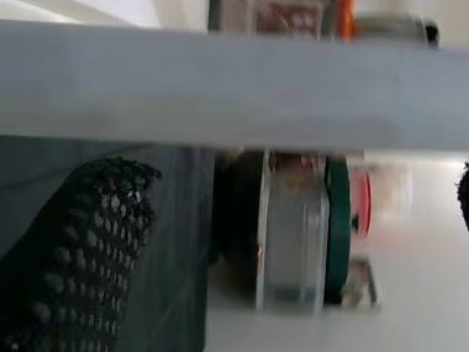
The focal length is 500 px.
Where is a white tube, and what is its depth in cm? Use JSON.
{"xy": [90, 87], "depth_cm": 11.2}
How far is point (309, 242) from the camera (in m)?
1.109
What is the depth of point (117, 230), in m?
0.082
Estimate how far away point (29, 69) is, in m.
0.113
